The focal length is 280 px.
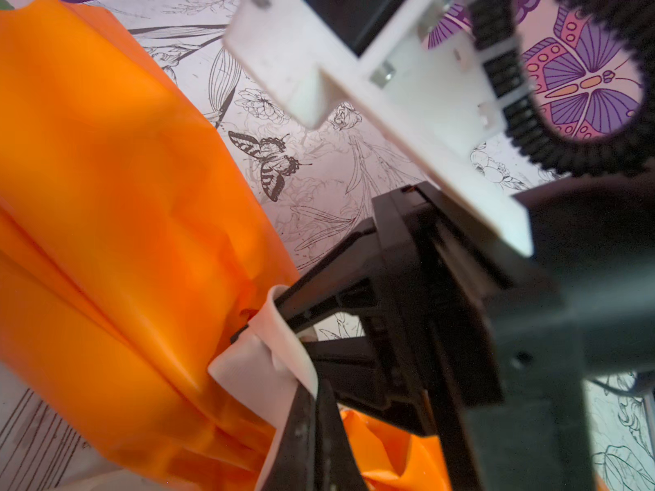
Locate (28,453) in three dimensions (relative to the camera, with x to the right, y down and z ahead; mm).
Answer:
(-148, 97, 130)

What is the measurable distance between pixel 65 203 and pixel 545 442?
0.150 meters

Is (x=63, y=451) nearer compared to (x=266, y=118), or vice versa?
(x=63, y=451)

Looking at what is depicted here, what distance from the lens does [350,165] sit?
0.308 metres

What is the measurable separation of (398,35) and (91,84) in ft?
0.422

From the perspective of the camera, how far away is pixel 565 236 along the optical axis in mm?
74

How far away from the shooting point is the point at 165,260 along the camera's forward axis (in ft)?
0.367

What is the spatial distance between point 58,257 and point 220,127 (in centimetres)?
21.7

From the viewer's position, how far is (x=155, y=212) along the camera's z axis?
0.114 meters

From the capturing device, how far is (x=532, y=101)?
0.223 ft

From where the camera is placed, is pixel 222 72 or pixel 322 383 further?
pixel 222 72

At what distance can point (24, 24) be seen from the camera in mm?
99

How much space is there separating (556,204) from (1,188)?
0.176 metres

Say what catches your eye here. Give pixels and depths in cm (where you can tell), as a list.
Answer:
- cream ribbon (251, 373)
- orange wrap (85, 203): 9.7 cm

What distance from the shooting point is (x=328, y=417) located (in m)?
0.075

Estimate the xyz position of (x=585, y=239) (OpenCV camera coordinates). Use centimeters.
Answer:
(6.4, -0.2, 7.2)

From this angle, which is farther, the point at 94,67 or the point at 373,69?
the point at 94,67

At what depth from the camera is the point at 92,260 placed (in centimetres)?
9.5
